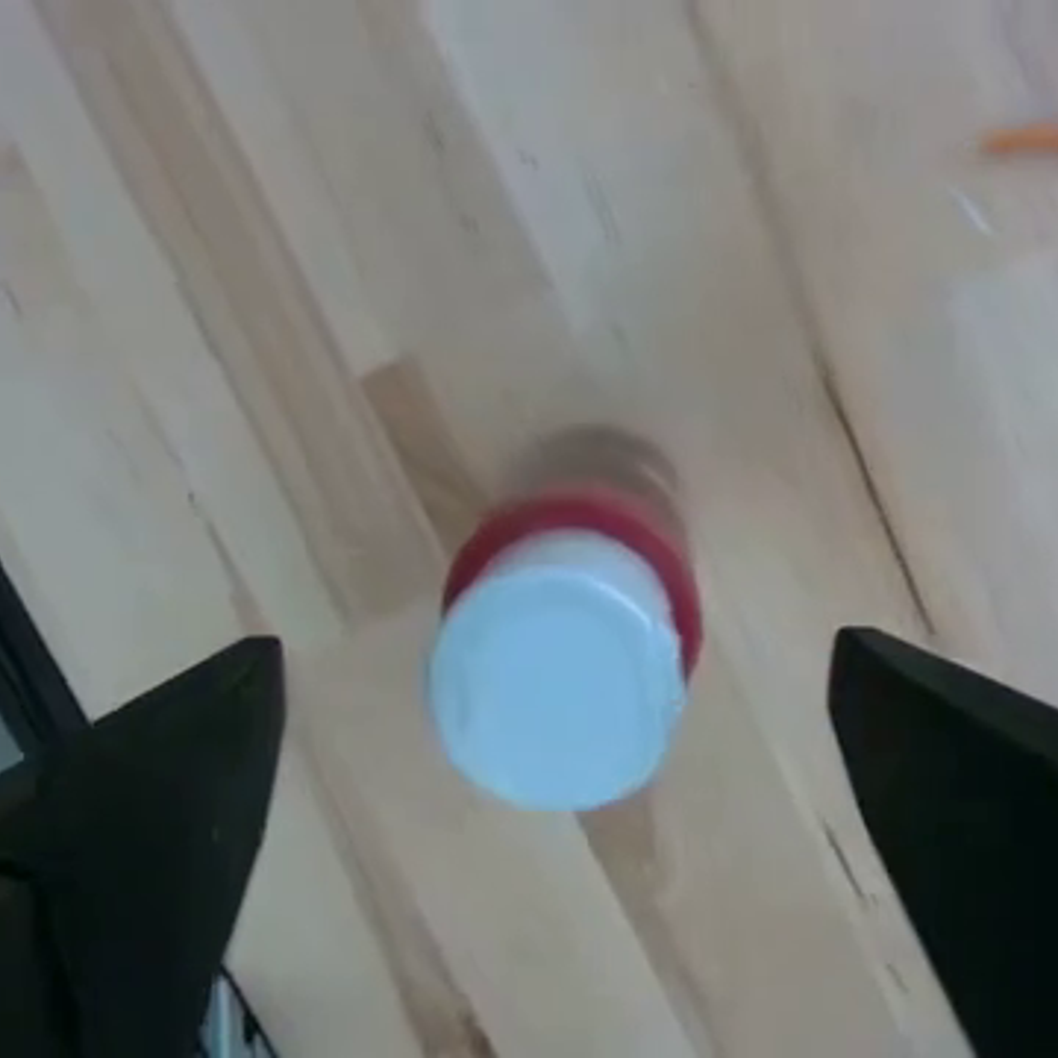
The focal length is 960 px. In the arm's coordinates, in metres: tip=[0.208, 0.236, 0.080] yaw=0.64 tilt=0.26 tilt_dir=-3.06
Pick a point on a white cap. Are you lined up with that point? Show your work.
White cap: at (562, 653)
Where the gripper would land: (581, 680)
Gap right in the picture ≈ 0.000 m
Gap up in the picture ≈ 0.008 m
Picture right, in the arm's axes = (cos(yaw), sin(yaw)) = (cos(0.64), sin(0.64)) = (0.802, 0.597)
Picture up, in the arm's axes = (-sin(yaw), cos(yaw)) = (-0.597, 0.802)
Move = gap right × picture right + gap up × picture up = 0.000 × (0.802, 0.597) + 0.008 × (-0.597, 0.802) = (-0.005, 0.006) m
Goal = tip + move = (0.208, 0.236) + (-0.005, 0.006) = (0.203, 0.242) m
Distance to move = √((-0.005)² + 0.006²) = 0.008 m
Lined up (within 0.02 m)? 0.008 < 0.02, so yes
